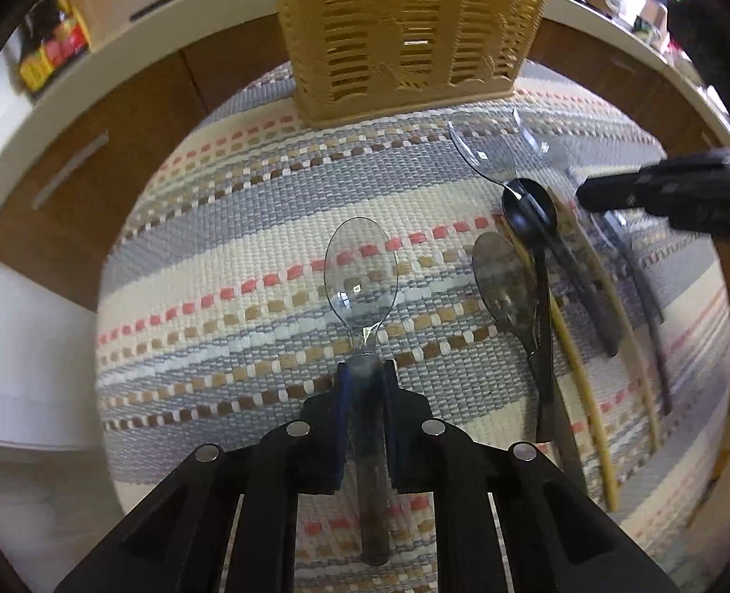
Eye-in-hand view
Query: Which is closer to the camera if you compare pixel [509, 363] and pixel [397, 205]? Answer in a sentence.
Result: That would be pixel [509, 363].
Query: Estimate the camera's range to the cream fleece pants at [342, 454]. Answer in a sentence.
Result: The camera can't see the cream fleece pants from here.
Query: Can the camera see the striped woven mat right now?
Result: Yes
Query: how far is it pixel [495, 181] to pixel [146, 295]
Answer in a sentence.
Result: I'd say 8.9 inches.
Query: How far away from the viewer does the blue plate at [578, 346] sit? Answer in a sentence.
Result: I don't see the blue plate anywhere in the frame.
